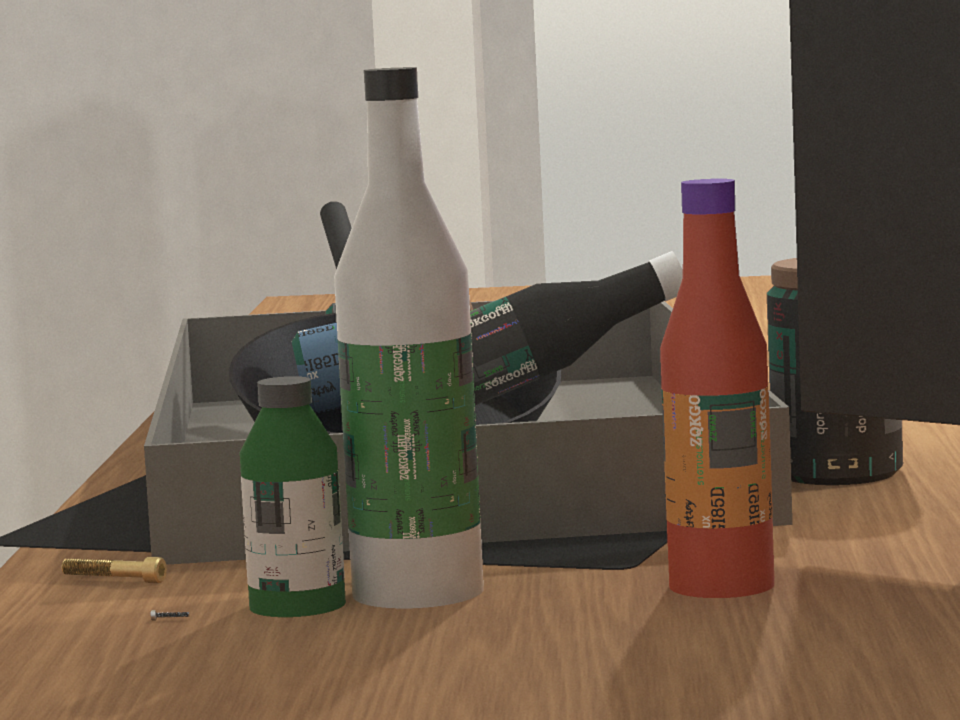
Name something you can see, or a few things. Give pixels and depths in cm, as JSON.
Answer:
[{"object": "bolt", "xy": [118, 568], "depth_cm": 154.3}]

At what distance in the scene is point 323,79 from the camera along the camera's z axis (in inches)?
231.02

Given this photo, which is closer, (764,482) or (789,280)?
(764,482)

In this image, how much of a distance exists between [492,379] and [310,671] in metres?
0.42

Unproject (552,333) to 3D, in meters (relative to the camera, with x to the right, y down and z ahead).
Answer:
(0.048, -0.018, 1.708)

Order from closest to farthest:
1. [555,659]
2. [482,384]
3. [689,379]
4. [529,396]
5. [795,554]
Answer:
1. [555,659]
2. [689,379]
3. [795,554]
4. [482,384]
5. [529,396]

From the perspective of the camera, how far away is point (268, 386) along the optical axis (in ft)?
4.71

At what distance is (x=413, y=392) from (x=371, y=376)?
0.083 feet

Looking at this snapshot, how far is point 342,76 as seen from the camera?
593.6 cm

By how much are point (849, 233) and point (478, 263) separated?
97.88 inches

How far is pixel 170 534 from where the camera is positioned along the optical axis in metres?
1.58

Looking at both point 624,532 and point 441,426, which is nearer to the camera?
point 441,426

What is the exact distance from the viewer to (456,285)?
1.44m

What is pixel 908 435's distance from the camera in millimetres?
1891

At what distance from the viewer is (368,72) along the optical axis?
1.43 m

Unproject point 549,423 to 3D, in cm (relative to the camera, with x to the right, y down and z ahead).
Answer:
(4.3, 3.9, 159.2)

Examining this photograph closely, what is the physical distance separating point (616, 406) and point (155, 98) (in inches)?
134.26

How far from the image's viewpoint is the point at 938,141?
1487 millimetres
